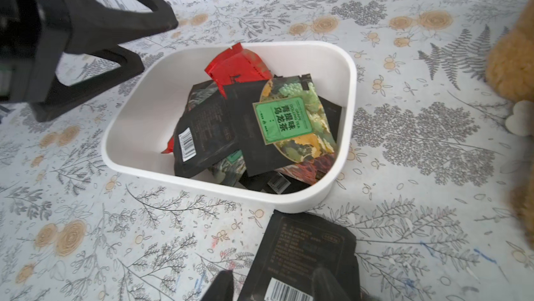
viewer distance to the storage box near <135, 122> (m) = 0.250
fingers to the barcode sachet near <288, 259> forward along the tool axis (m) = 0.065
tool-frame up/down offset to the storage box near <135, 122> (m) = up by 0.011
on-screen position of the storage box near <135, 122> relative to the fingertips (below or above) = above
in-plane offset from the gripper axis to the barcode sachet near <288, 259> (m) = right by 0.012, then down by 0.063
